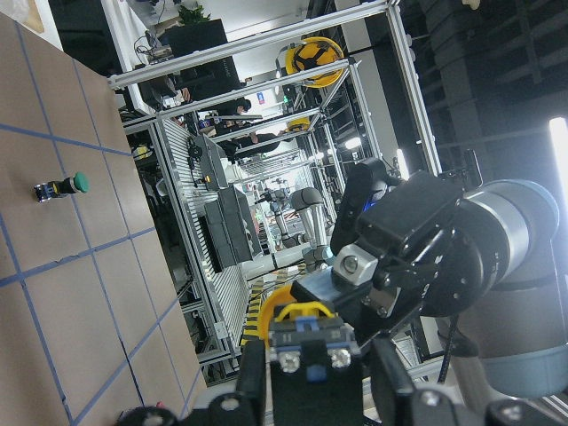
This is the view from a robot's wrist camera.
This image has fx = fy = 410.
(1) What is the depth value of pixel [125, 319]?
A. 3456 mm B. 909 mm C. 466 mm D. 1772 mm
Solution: B. 909 mm
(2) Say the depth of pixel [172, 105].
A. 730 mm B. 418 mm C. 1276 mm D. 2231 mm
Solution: D. 2231 mm
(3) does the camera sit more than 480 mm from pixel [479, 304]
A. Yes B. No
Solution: B. No
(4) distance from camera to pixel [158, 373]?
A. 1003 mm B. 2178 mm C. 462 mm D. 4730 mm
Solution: A. 1003 mm
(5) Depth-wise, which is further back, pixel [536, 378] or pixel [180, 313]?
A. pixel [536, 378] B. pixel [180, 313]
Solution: B. pixel [180, 313]
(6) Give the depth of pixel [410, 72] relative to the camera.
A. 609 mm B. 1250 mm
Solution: B. 1250 mm
